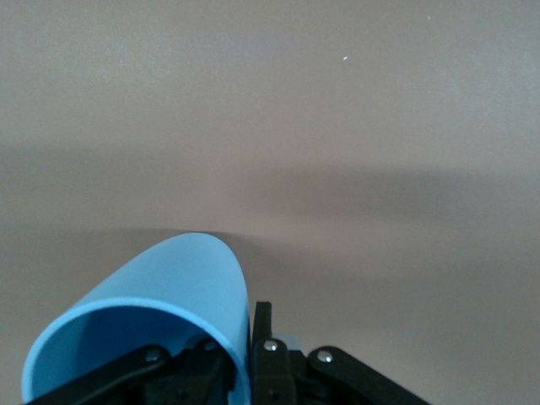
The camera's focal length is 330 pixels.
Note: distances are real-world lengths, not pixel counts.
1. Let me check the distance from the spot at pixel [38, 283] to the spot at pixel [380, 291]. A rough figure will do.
The distance is about 23 cm.
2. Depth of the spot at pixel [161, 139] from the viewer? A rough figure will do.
It's about 19 cm away.
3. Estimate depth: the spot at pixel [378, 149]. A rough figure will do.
About 19 cm.
